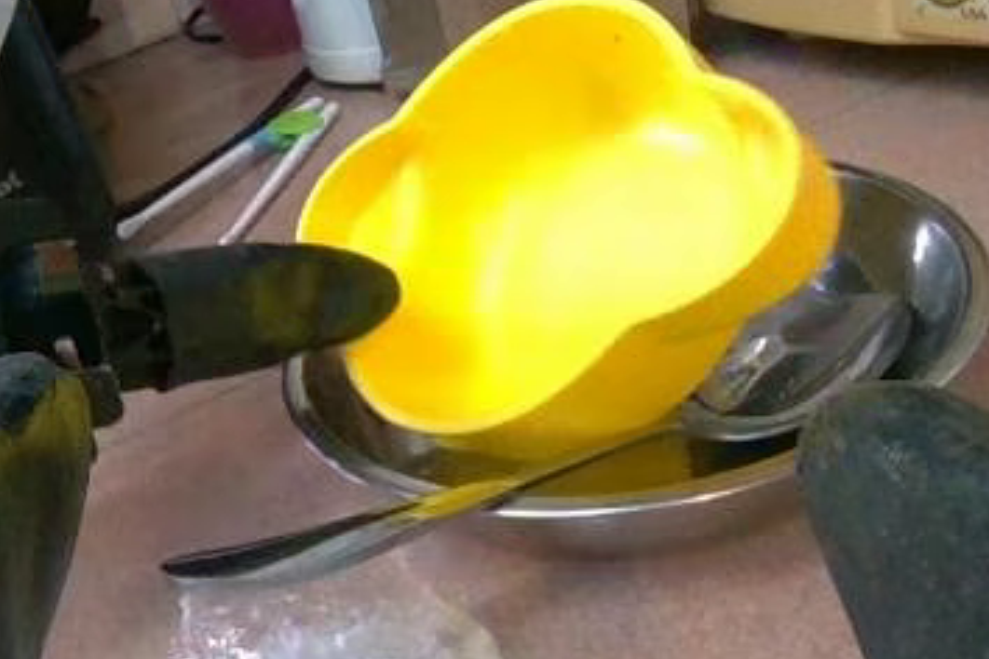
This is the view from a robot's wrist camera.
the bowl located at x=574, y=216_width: 4 inches
